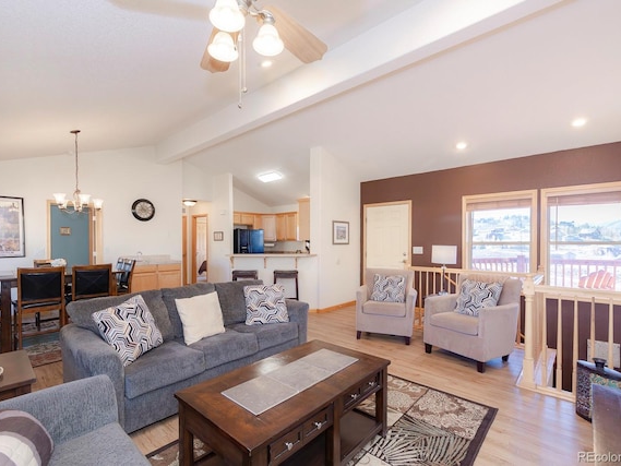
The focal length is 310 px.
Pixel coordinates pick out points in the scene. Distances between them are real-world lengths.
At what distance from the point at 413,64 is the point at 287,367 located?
321 cm

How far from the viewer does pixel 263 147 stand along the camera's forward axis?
5.88 m

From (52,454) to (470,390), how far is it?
295 cm

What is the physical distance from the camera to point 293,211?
8.19 meters

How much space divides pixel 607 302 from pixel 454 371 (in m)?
2.76

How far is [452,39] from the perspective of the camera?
2511 millimetres

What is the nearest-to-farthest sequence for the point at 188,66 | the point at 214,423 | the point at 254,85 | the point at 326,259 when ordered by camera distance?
1. the point at 214,423
2. the point at 188,66
3. the point at 254,85
4. the point at 326,259

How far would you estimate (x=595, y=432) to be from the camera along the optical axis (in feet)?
4.21

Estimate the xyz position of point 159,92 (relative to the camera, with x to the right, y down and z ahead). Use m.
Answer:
(-1.65, -1.53, 3.36)

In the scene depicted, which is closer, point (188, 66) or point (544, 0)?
point (544, 0)

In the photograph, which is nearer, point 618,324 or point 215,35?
point 215,35

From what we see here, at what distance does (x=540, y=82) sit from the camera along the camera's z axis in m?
3.40

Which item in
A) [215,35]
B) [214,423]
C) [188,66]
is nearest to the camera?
[214,423]

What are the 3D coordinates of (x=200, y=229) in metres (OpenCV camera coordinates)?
(-3.01, -0.09, 8.42)

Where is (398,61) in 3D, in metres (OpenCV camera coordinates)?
(0.78, -1.52, 2.81)

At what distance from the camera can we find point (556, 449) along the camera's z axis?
2036mm

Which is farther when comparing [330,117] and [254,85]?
[330,117]

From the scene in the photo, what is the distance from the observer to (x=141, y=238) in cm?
624

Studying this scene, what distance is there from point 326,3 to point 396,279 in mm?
3175

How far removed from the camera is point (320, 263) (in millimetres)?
5561

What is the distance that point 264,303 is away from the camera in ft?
10.5

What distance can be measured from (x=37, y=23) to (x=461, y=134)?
470 centimetres

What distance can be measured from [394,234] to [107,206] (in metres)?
5.57
